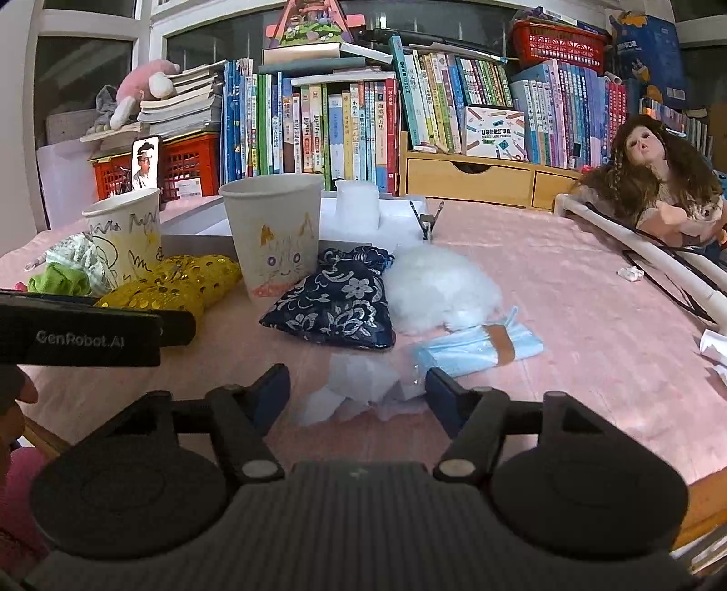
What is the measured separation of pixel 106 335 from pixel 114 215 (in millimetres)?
150

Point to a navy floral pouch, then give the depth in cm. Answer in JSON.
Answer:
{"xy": [336, 305], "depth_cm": 19.6}

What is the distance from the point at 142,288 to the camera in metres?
0.190

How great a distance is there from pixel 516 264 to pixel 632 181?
0.251 m

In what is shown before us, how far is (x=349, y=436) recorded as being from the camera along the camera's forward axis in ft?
0.463

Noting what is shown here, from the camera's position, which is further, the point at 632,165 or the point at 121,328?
the point at 632,165

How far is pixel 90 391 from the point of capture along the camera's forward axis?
0.496 feet

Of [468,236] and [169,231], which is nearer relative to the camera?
[169,231]

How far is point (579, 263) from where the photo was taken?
327 millimetres

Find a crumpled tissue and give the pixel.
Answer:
(359, 387)

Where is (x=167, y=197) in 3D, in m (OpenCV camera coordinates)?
(-0.417, -0.200, 0.631)

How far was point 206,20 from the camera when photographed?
638 millimetres

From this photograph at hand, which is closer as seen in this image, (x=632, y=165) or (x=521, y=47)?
(x=632, y=165)

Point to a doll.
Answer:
(654, 182)

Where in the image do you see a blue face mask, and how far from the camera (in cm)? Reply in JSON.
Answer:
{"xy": [477, 348], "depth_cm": 18.3}

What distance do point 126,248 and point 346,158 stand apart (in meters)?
0.500

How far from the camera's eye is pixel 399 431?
5.63 inches

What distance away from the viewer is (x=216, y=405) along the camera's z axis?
80 mm

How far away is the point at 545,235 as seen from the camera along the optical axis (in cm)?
40.8

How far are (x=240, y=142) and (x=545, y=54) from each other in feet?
2.135

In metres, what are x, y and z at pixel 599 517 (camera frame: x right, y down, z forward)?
(0.039, 0.037, 0.036)
